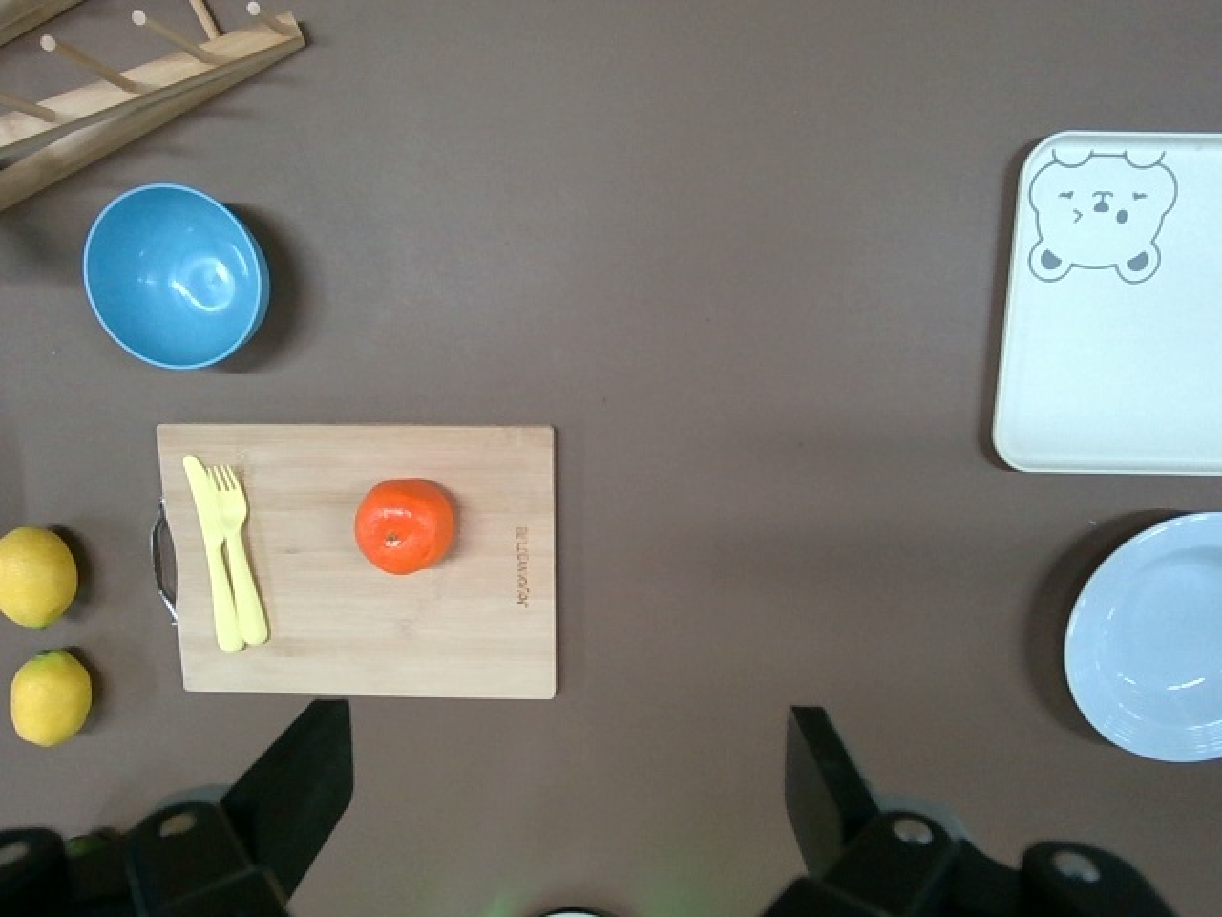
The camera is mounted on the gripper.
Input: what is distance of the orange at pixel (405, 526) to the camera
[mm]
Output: About 561 mm.
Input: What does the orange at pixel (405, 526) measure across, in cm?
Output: 8 cm
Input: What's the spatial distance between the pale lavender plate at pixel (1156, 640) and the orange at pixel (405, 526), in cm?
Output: Close to 64 cm.
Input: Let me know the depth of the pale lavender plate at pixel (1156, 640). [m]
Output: It's roughly 0.63 m from the lens.
